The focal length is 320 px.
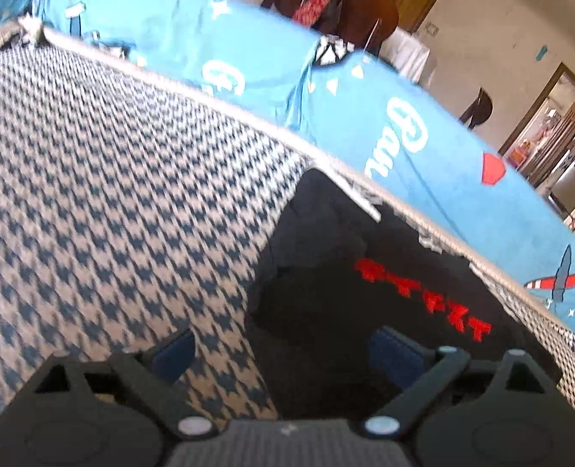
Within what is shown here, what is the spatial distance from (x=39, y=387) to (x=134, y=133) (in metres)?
0.351

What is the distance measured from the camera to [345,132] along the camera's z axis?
1.545ft

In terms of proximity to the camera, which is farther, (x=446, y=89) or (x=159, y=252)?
(x=446, y=89)

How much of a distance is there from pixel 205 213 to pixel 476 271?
0.413 meters

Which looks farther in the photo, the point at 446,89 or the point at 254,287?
the point at 446,89

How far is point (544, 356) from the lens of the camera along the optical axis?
1.095 feet

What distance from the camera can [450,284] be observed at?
14.88 inches

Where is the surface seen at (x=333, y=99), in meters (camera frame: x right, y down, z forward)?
(0.070, -0.207, 0.456)

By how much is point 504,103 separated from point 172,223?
4.209 m

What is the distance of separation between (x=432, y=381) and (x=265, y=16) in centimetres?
54.1

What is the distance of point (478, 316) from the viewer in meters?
0.357

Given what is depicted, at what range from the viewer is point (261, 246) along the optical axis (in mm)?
304

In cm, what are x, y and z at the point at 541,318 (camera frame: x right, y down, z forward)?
(52.5, 16.2, 48.1)

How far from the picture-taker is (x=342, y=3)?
3.996 feet

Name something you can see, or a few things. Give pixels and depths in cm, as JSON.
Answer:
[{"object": "black garment", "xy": [366, 305], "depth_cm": 29.7}, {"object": "blue printed cloth", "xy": [281, 50], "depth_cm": 43.9}, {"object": "houndstooth cover", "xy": [89, 177], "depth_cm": 27.3}, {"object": "red lettering", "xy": [434, 303], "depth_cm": 34.2}]

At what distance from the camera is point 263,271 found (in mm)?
272

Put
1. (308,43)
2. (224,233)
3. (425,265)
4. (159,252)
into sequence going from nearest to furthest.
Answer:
1. (159,252)
2. (224,233)
3. (425,265)
4. (308,43)

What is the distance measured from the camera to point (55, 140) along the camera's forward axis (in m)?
0.283
